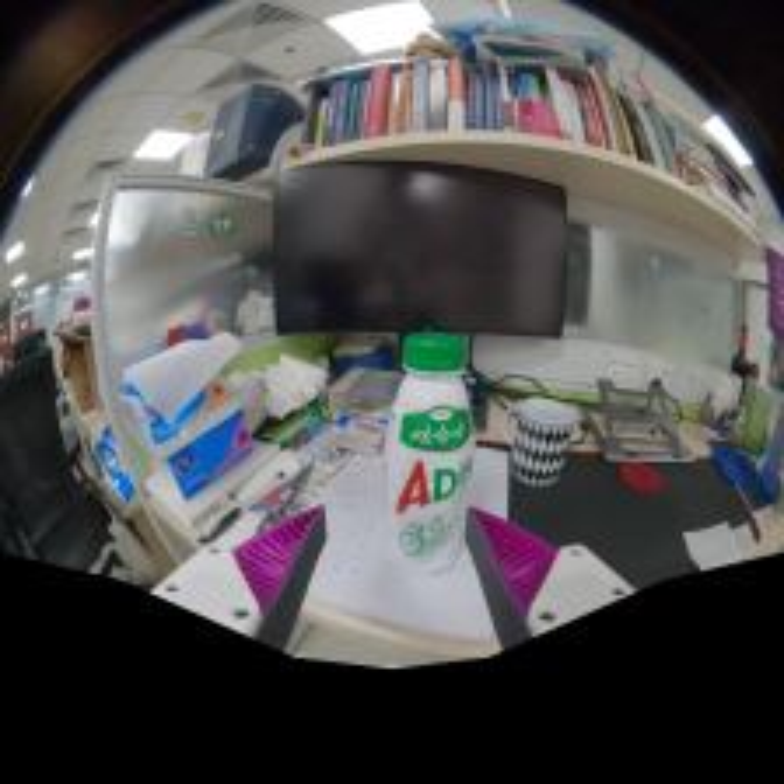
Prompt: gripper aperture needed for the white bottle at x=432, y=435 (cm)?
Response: 6 cm

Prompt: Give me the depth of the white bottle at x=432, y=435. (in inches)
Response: 7 in

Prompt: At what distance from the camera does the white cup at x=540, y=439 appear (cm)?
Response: 34 cm

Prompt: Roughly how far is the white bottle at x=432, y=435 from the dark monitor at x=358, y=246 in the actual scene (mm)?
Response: 415 mm

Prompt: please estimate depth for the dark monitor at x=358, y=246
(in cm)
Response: 48 cm

